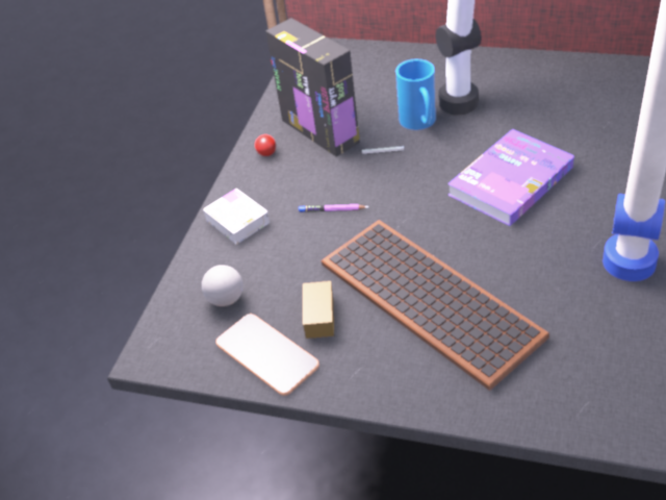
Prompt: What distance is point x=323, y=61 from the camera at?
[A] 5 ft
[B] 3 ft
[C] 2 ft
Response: [A]

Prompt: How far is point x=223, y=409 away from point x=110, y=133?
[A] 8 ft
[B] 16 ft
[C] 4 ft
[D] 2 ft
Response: [C]

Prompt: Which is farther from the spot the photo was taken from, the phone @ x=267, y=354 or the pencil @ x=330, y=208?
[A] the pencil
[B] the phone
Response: [A]

